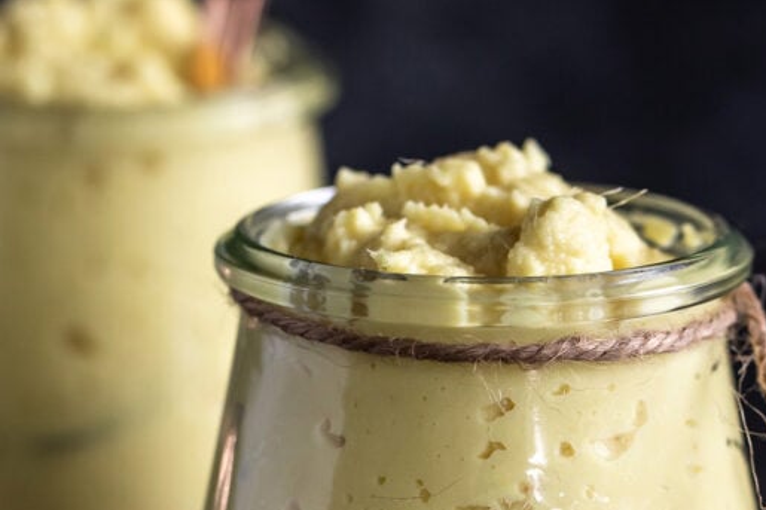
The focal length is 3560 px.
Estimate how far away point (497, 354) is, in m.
0.44
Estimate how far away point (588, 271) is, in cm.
45.0
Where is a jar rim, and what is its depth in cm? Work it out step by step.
Position in the image: (485, 295)
Endpoints: (225, 277), (750, 271)
Apparent size = √((750 - 225)² + (277 - 271)²) = 525 px
Physical size ≈ 6.7 cm
Depth = focal length · physical size / apparent size = 3560 · 6.7 / 525 = 45.4 cm
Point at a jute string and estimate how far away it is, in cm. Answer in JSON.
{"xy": [592, 353], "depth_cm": 44.7}
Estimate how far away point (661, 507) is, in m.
0.46
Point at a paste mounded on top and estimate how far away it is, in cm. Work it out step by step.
Position in the image: (472, 220)
Endpoints: (292, 229), (664, 253)
Apparent size = √((664 - 292)² + (253 - 229)²) = 373 px
Physical size ≈ 4.8 cm
Depth = focal length · physical size / apparent size = 3560 · 4.8 / 373 = 45.8 cm
